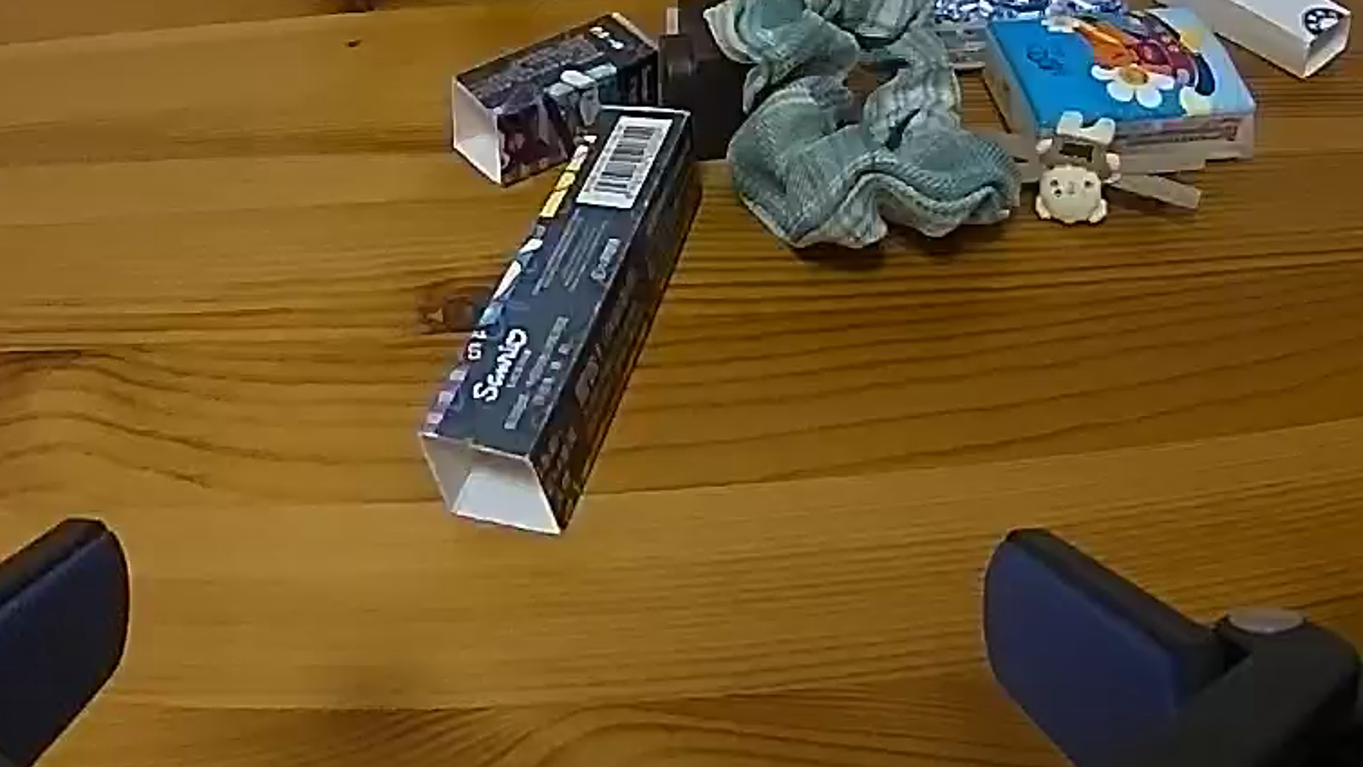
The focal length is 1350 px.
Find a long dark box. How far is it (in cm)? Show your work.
Location: (570, 337)
Edges: (496, 283), (645, 345)
Apparent span = sqrt((645 - 496)^2 + (345 - 283)^2) = 161 px
True span: about 3.5 cm
Depth = focal length * true span / apparent span = 1350 * 3.5 / 161 = 29.3 cm
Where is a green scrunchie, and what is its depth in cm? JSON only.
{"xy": [850, 102], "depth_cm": 32.2}
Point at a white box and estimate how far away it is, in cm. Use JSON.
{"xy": [1257, 2], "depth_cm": 37.5}
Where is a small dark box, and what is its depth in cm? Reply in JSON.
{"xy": [552, 116], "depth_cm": 34.2}
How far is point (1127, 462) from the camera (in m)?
0.263
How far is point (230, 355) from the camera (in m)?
0.307
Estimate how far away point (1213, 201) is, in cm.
32.6
